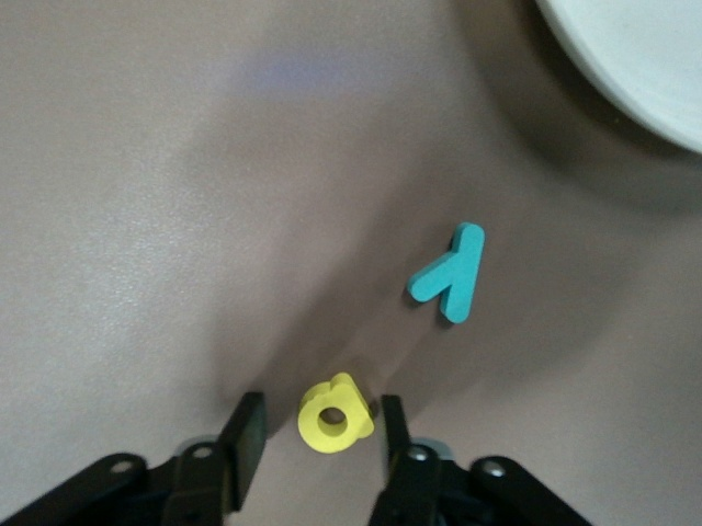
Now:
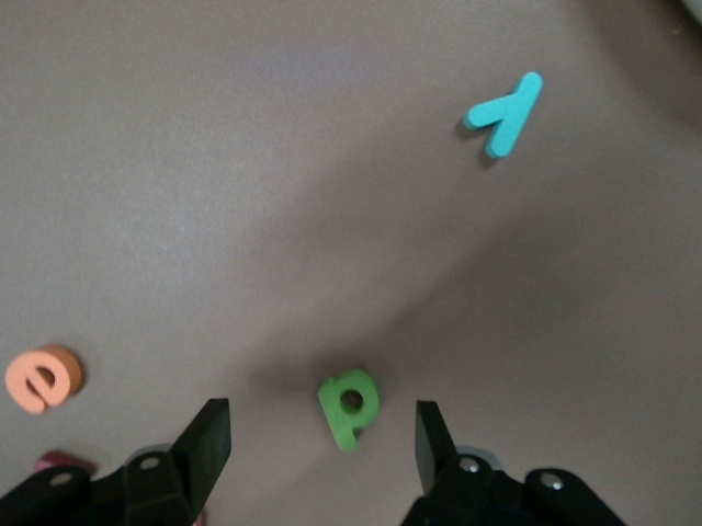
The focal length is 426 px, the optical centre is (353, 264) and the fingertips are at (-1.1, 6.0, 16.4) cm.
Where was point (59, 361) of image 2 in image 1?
out of view
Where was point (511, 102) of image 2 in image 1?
[456, 264]
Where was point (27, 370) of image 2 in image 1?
out of view
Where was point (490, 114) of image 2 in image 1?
[436, 282]
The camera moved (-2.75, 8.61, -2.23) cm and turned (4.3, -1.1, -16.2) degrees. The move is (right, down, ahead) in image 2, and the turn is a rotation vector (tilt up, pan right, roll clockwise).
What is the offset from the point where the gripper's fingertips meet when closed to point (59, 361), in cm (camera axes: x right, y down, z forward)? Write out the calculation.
Same point in image 1: out of view, so can't triangulate
Estimated depth: about 17.7 cm
Right of the camera: about -12.4 cm
Down from the camera: about 4.1 cm
From the fingertips = (right, down, depth) - fingertips = (-12.4, 4.1, 17.7) - (-1.1, 6.0, 16.4) = (-11.3, -1.9, 1.3) cm
Is that point where the fingertips would close? no
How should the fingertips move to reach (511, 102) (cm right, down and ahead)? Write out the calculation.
Same point in image 1: (456, 264)
Lens distortion: small
Corrected for the turn = (456, 264) rotated by (-4.3, 1.1, 16.2) degrees = (457, 326)
Disparity in y = 326 - 102 = 224 px
Pixels from centre = 326 - 264 = 62 px
Depth = (focal length * move down - pixels from centre * move ahead) / disparity = (426 * 8.61 - 62 * (-2.23)) / 224 = (3667.86 - (-138.26)) / 224 = 3806.12 / 224 = 17.0 cm
Right of the camera = (x - centre x) * depth / focal length = (511 - 353) * 17.0 / 426 = 6.3 cm
Down from the camera = (y - centre y) * depth / focal length = (102 - 264) * 17.0 / 426 = -6.5 cm
From the fingertips = (right, down, depth) - fingertips = (6.3, -6.5, 17.0) - (-1.1, 6.0, 16.4) = (7.4, -12.5, 0.6) cm
Is that point where the fingertips would close? no
